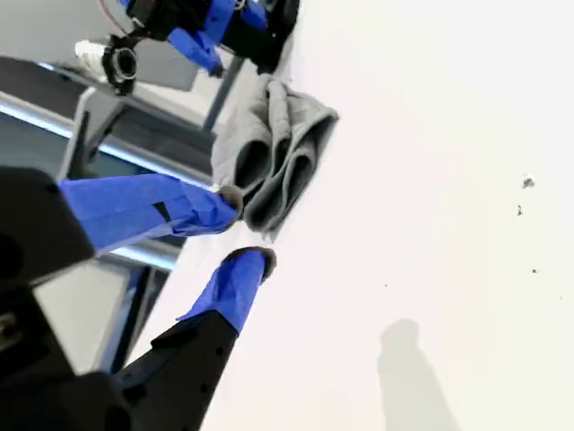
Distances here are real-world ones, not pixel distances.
| straight-line distance pixel (526,205) to pixel (494,237) | 1.3 centimetres |
| straight-line distance pixel (386,249) to pixel (545,70) | 8.6 centimetres |
| straight-line distance pixel (291,323) to pixel (300,180) | 10.6 centimetres |
| range to pixel (300,180) | 28.7 centimetres |
| range to pixel (494,237) | 12.8 centimetres |
